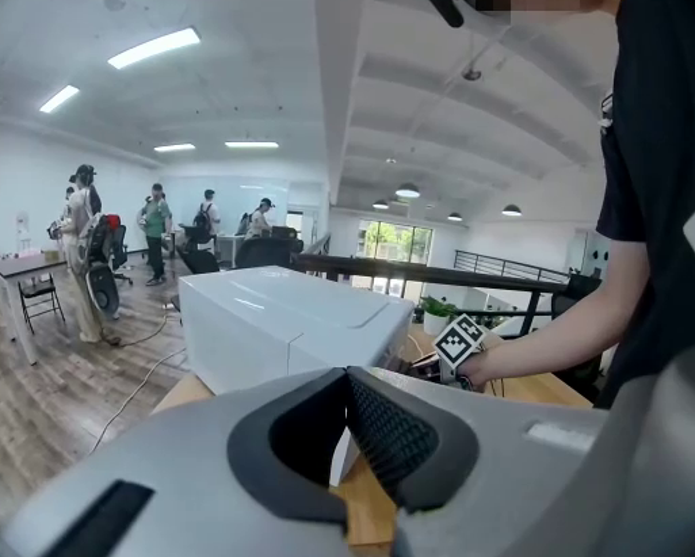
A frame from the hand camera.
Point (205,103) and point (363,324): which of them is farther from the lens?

point (205,103)

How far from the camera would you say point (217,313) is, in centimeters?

31

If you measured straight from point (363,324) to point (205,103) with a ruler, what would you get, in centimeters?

513

